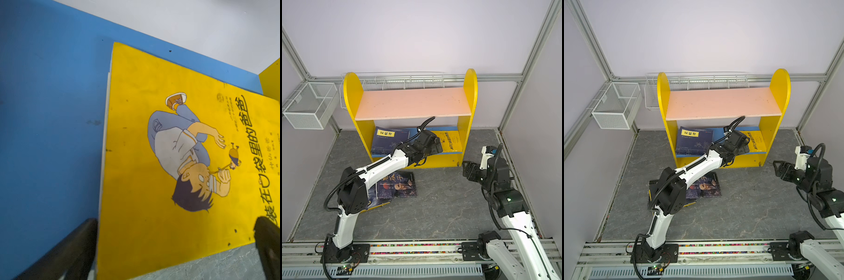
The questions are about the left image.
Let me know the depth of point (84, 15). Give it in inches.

6.7in

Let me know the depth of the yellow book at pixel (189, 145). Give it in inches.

4.9in

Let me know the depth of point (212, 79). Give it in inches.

6.1in

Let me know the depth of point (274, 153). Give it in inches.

5.8in

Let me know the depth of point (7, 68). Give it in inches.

5.5in

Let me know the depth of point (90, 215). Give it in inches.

4.7in

